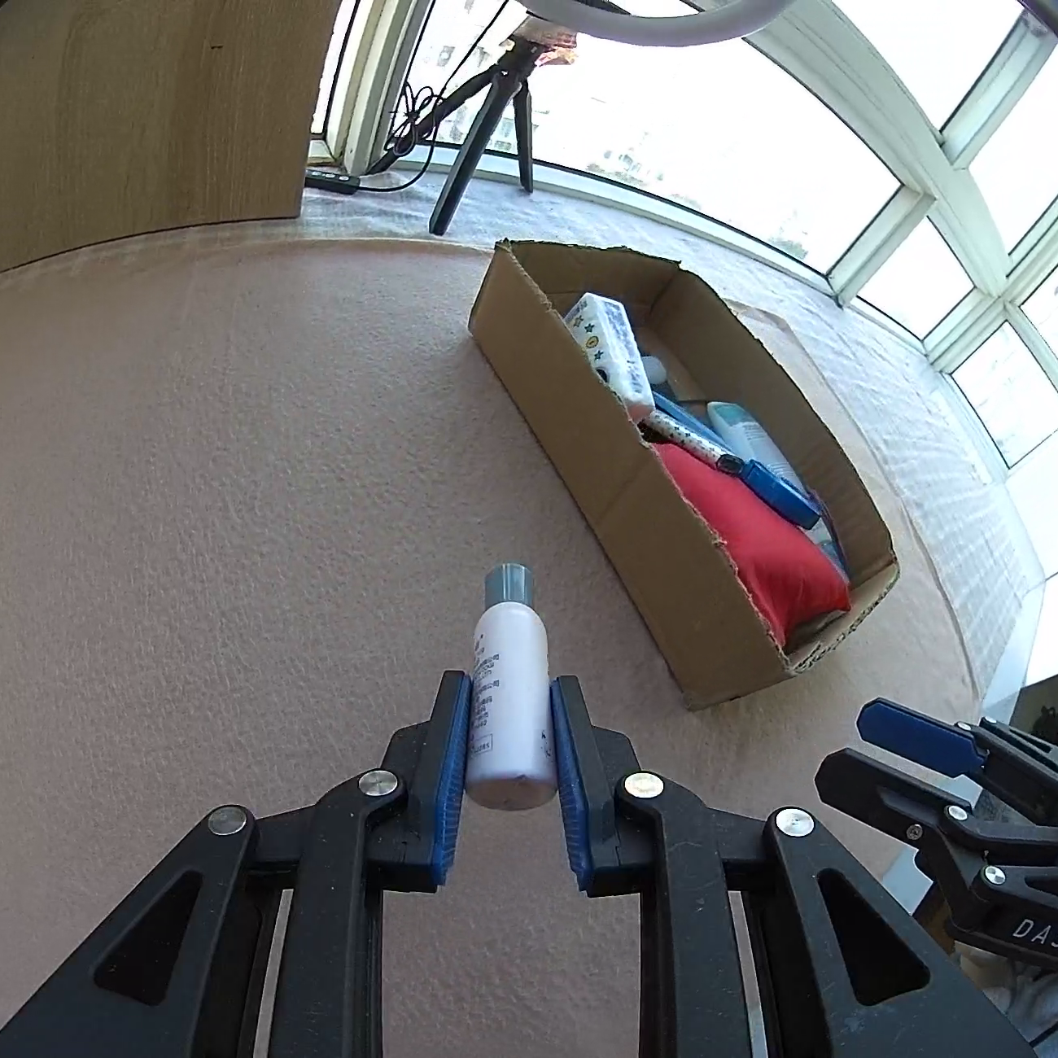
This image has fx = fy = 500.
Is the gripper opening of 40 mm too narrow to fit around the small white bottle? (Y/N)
N.
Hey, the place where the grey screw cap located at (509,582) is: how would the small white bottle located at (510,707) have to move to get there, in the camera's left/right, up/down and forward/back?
Left: 0 mm / up: 25 mm / forward: 37 mm.
